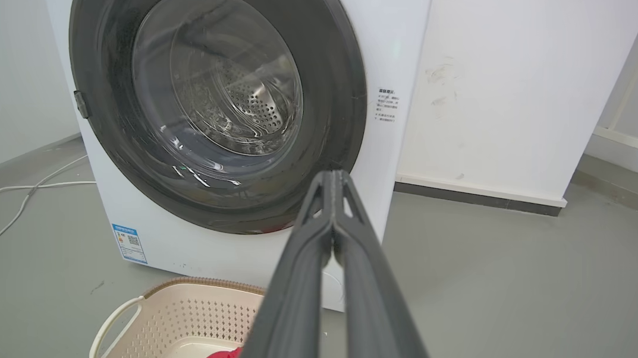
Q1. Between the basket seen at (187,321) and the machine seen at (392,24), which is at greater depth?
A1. The basket.

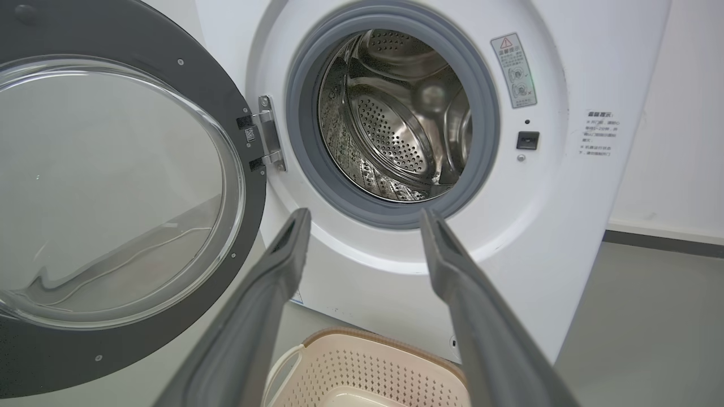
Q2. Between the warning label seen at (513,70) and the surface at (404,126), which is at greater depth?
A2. The surface at (404,126).

